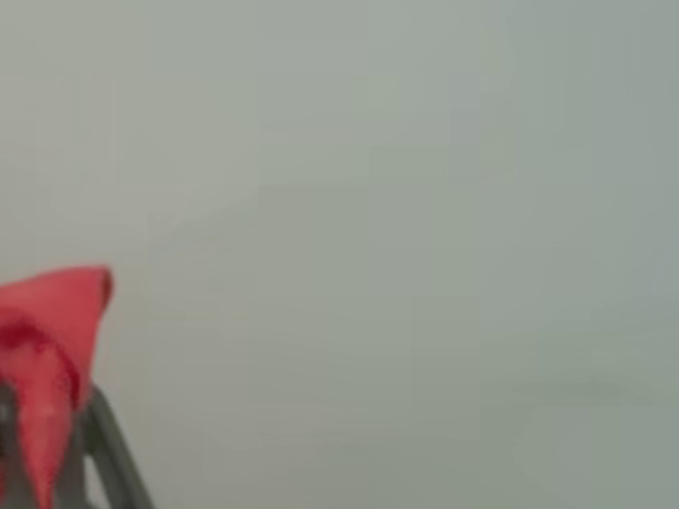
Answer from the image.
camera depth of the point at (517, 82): 9.9 inches
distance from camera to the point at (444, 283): 11.0 inches
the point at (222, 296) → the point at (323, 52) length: 3.0 inches
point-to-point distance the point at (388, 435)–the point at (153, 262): 4.2 inches
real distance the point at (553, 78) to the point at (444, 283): 2.5 inches
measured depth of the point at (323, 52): 9.7 inches
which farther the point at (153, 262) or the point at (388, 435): the point at (388, 435)
